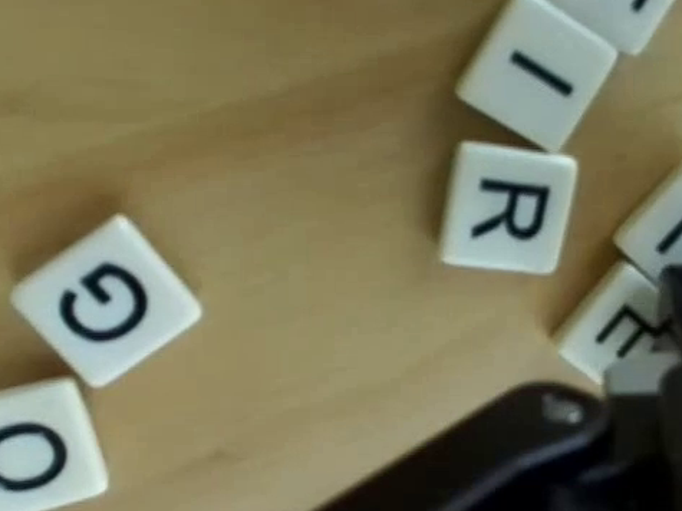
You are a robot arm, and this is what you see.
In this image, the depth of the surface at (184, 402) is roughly 16.6 cm.
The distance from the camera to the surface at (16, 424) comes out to 15.9 cm.
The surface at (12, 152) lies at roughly 15.1 cm from the camera.
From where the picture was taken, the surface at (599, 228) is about 16.5 cm away.
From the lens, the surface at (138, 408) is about 16.6 cm away.
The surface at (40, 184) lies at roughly 15.3 cm from the camera.
